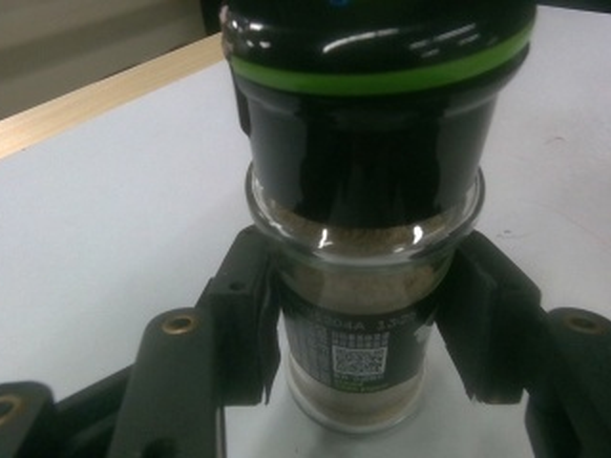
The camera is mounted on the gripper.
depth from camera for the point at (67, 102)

33.4 cm

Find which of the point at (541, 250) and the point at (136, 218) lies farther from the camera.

The point at (136, 218)

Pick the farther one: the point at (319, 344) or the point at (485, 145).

The point at (485, 145)

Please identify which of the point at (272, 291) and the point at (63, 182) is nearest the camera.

The point at (272, 291)

